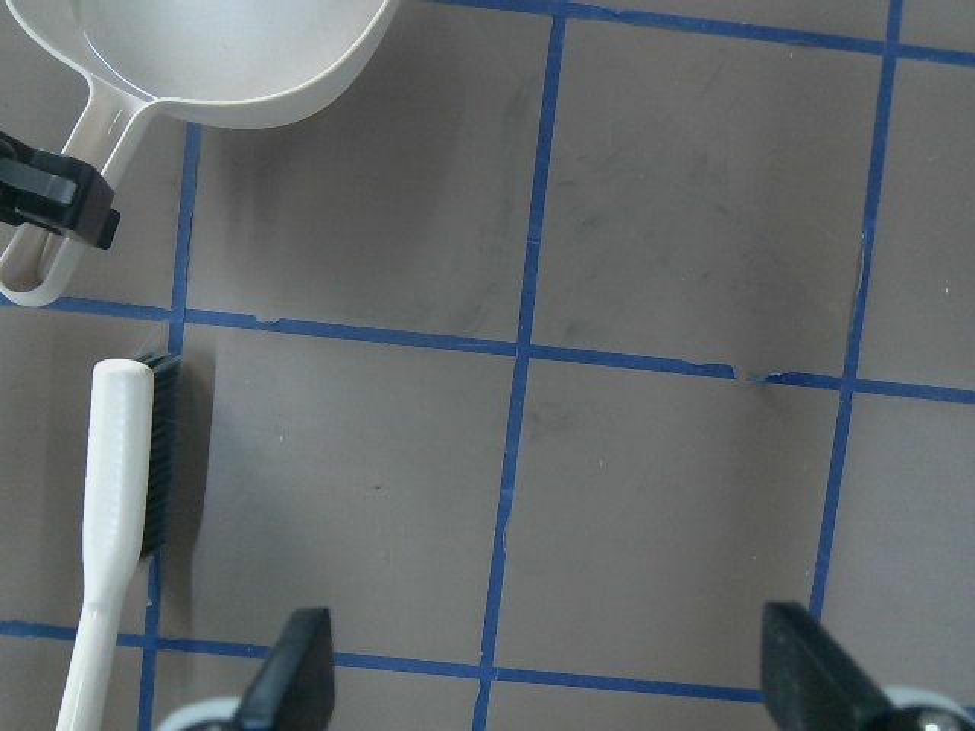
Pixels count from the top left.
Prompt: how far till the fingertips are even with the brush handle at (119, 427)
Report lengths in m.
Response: 0.284 meters.

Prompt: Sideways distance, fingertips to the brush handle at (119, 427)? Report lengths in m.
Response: Left by 0.247 meters.

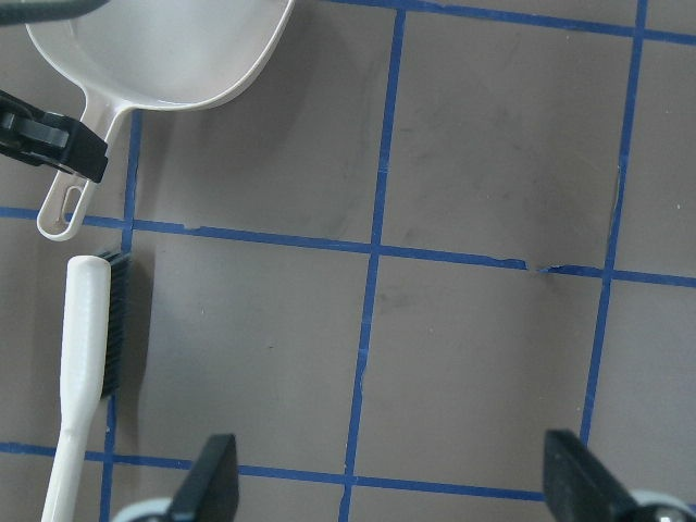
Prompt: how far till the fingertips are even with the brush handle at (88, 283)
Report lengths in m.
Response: 0.284 meters.

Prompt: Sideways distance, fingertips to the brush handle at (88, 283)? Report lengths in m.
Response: Left by 0.243 meters.

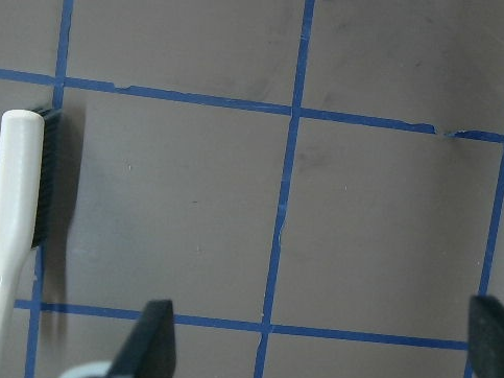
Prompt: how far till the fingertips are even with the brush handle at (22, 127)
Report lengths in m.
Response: 0.285 meters.

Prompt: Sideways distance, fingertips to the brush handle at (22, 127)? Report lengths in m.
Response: Left by 0.251 meters.

